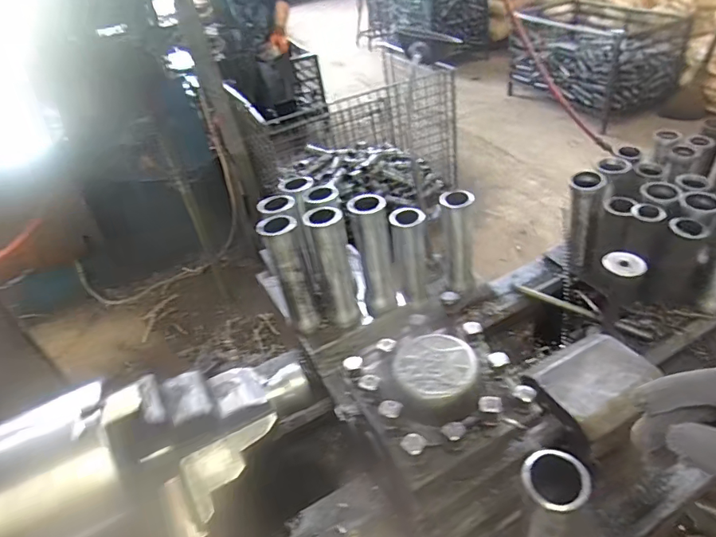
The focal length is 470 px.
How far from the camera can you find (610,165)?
31.98 inches

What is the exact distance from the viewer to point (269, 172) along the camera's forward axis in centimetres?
227.8

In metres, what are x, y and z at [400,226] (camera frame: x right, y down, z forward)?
(0.067, -0.065, 0.729)

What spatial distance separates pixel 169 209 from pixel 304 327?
6.100ft

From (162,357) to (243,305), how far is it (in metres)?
0.399

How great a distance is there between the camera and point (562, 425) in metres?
0.546

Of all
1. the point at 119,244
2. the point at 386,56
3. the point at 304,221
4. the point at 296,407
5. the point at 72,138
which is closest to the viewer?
the point at 296,407

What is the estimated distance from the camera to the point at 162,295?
2.409 m

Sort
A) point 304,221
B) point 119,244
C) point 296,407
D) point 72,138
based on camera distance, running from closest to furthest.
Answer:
1. point 296,407
2. point 304,221
3. point 72,138
4. point 119,244

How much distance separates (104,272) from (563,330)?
2.203 metres

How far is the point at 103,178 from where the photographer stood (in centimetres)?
227.2

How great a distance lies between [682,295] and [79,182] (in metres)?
2.363

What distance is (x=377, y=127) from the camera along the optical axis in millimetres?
2700

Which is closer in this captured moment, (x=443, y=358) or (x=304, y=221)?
(x=443, y=358)

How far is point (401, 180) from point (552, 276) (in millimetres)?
1559

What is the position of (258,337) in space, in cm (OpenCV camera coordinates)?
(-40.8, 28.7, 201.3)

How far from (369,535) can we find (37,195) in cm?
221.9

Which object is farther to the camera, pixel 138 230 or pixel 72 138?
pixel 138 230

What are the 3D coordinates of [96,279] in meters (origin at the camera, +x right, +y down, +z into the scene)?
(-1.243, 0.052, 2.380)

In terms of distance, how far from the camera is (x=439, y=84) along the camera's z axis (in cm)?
213.0

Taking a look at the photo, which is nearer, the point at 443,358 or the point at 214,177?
the point at 443,358

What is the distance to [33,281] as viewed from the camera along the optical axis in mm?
2189

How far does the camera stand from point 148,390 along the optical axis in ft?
1.650
